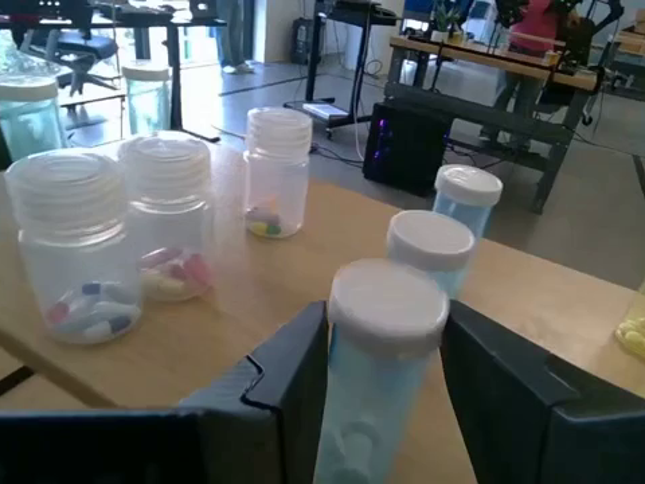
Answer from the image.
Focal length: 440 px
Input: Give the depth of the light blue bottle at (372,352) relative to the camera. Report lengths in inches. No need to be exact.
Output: Estimated at 3in.
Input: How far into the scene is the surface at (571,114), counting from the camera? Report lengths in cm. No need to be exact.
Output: That's 256cm.
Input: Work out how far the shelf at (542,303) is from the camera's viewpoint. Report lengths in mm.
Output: 210mm from the camera.
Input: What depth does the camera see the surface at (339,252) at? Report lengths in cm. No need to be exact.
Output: Depth: 24cm.
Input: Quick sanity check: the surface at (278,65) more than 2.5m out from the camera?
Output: yes
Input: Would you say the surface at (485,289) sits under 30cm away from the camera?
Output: yes
